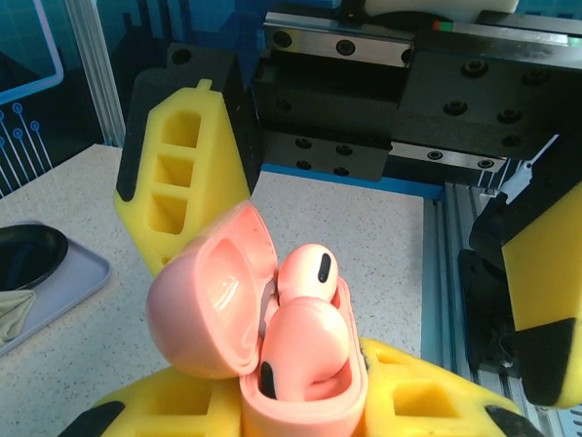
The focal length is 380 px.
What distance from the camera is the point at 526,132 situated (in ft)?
0.378

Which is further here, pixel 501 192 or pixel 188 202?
pixel 501 192

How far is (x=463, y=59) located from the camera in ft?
0.324

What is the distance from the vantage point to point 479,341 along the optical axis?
1.367ft

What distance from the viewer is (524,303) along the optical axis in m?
0.111

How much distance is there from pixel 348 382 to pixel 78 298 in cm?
48.3

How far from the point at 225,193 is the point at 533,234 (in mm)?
96

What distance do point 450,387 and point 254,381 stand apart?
0.034 meters

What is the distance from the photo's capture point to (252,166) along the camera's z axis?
14.4cm

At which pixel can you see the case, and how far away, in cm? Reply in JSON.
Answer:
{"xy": [303, 407], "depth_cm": 5.5}

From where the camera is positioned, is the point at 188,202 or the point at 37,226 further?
the point at 37,226

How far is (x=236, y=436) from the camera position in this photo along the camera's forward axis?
0.056 meters

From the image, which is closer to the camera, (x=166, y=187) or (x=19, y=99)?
(x=166, y=187)

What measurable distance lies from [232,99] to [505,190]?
14.31 inches

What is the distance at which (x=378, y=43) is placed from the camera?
0.110 m

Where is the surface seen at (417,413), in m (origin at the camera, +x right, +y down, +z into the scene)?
(0.023, 0.035, 0.067)

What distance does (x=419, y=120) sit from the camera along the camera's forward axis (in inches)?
4.95

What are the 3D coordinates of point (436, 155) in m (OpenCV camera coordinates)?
(0.057, -0.025, 0.149)
